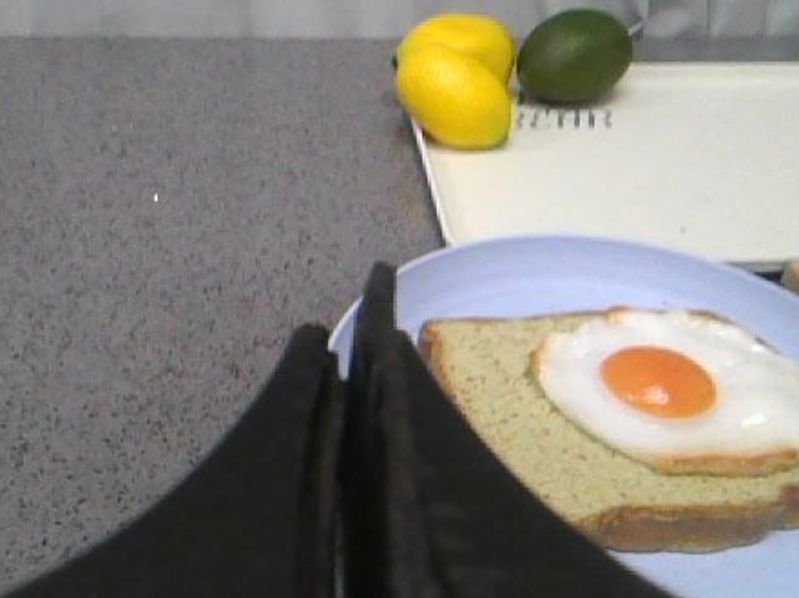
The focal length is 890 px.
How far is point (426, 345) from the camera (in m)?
0.37
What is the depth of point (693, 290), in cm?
40.8
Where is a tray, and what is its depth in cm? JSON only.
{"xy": [740, 165], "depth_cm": 55.4}
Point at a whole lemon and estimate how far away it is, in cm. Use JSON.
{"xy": [450, 93], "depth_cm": 54.4}
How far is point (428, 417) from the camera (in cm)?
8.9
